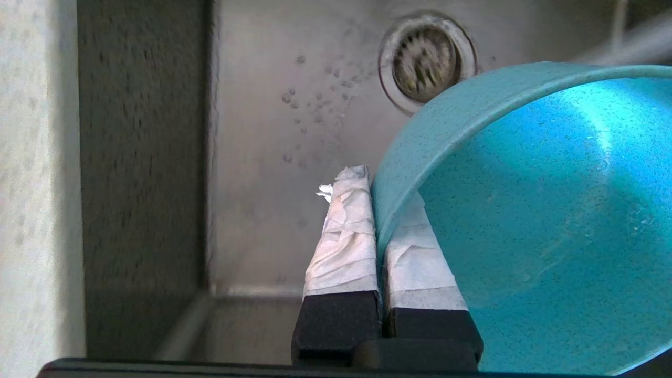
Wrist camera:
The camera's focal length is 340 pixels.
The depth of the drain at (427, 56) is 388 mm.
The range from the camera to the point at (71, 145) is 147 mm.
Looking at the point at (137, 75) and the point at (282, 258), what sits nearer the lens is the point at (137, 75).
